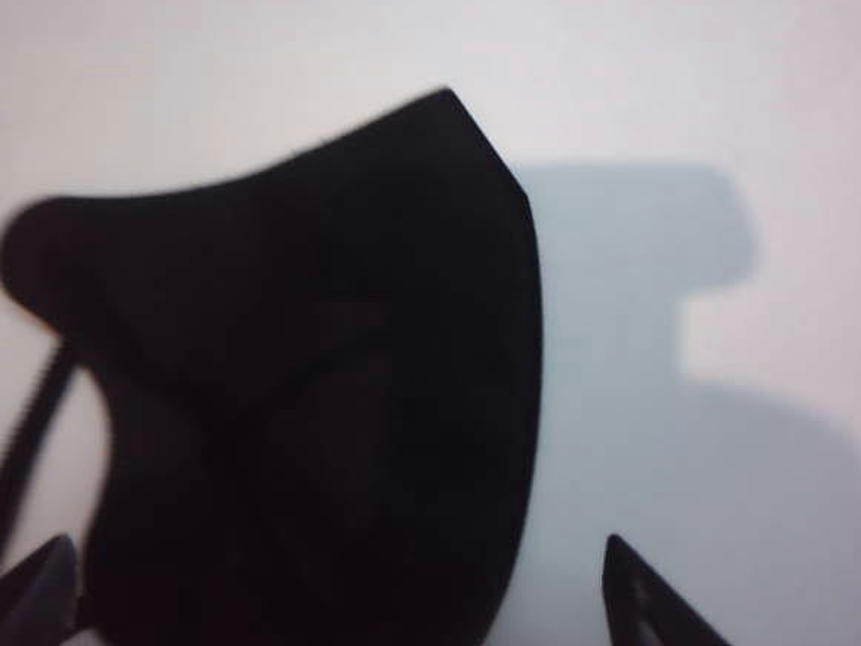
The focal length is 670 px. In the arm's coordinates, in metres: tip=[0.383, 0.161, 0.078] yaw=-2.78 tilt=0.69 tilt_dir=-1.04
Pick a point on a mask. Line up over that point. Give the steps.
Mask: at (332, 409)
Going straight down, the gripper lands at: (381, 502)
Gap right in the image ≈ -0.011 m
Gap up in the image ≈ 0.017 m
Image right, in the arm's axes = (cos(yaw), sin(yaw)) = (cos(-2.78), sin(-2.78)) = (-0.935, -0.354)
Image up, in the arm's axes = (-sin(yaw), cos(yaw)) = (0.354, -0.935)
Move = gap right × image right + gap up × image up = -0.011 × (-0.935, -0.354) + 0.017 × (0.354, -0.935) = (0.016, -0.012) m
Goal = tip + move = (0.383, 0.161) + (0.016, -0.012) = (0.399, 0.149) m
Length of the move = √(0.016² + (-0.012)²) = 0.02000 m
Lined up before moving (within 0.02 m)? 0.02000 ≥ 0.02, so no
